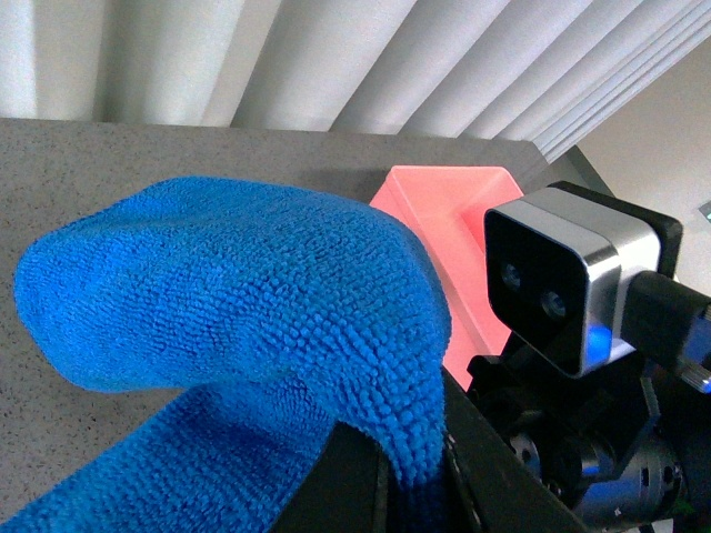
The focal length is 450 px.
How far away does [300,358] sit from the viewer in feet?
0.251

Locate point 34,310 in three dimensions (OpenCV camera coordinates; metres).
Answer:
(-0.093, 0.011, 0.128)

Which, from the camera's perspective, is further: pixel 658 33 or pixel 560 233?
pixel 658 33

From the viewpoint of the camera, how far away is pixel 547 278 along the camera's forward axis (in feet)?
0.432

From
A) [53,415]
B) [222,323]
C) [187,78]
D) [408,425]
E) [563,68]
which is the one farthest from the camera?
[563,68]

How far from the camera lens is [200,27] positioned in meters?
0.407

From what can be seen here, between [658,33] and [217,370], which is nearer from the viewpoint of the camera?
[217,370]

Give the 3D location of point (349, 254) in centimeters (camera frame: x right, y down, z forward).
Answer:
(-0.1, -0.4, 8.9)

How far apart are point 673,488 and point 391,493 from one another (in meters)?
0.147

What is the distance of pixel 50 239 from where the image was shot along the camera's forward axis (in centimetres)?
13.2

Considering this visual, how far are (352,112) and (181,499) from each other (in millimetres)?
634

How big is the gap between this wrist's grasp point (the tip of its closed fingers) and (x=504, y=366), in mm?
89

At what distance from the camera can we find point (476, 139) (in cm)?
89.5

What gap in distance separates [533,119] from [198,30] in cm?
73.1

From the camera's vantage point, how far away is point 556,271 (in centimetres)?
12.7

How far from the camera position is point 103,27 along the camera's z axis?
39.4 centimetres

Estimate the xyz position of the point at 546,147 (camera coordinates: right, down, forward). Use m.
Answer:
(0.447, -0.297, 1.035)

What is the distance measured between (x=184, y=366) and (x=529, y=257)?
0.102m

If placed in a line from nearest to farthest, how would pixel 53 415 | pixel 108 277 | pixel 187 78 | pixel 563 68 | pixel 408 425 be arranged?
pixel 408 425 < pixel 108 277 < pixel 53 415 < pixel 187 78 < pixel 563 68

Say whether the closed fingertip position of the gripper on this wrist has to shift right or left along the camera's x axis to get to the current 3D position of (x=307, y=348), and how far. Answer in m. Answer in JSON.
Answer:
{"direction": "left", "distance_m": 0.017}

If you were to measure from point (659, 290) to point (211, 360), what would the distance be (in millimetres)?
114

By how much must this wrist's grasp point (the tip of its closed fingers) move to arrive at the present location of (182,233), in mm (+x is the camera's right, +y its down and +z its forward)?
(-52, -31, 10)

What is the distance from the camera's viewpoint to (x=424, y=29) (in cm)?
55.7

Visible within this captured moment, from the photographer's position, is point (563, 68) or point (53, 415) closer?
point (53, 415)

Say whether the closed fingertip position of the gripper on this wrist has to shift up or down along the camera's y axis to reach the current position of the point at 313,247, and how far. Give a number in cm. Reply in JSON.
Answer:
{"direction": "up", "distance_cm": 2.7}

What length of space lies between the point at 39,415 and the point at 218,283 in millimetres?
300

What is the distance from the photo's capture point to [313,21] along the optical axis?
481 millimetres
